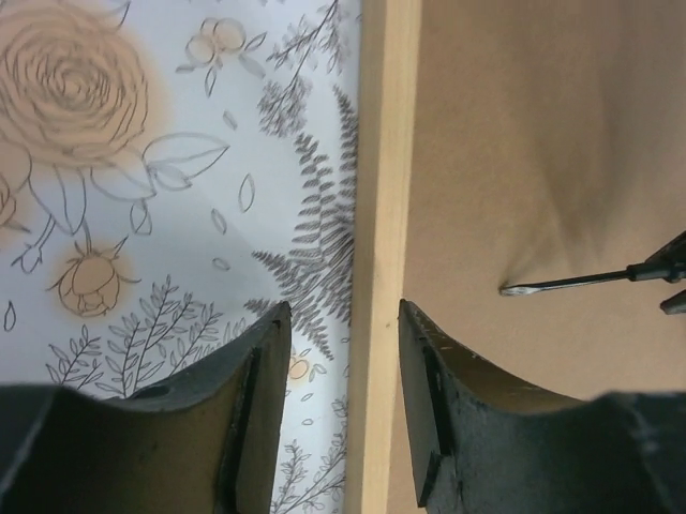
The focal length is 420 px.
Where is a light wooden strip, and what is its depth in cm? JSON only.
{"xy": [389, 21], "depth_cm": 14.9}
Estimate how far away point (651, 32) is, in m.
0.24
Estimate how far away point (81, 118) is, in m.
0.12
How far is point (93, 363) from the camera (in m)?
0.13
